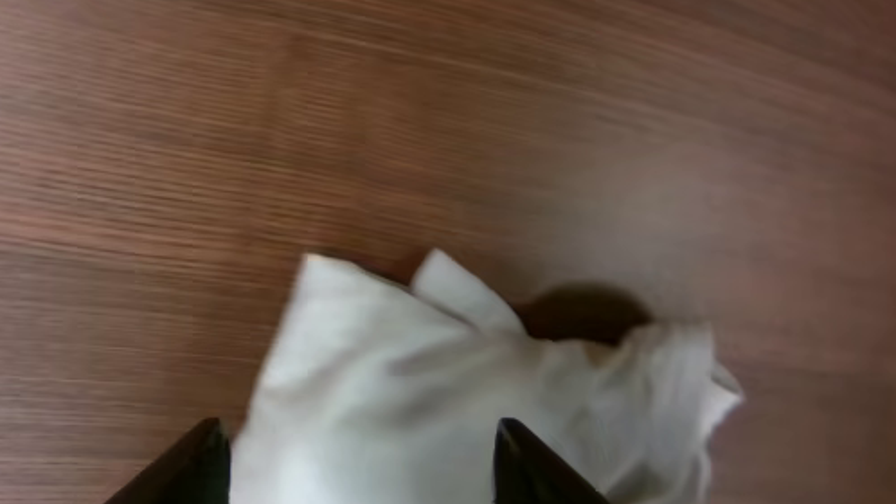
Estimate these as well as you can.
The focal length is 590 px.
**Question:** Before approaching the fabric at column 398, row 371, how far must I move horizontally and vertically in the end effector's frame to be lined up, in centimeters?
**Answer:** Right 1.5 centimeters and down 9.0 centimeters.

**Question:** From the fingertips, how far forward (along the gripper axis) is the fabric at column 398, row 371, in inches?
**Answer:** 5.2 inches.

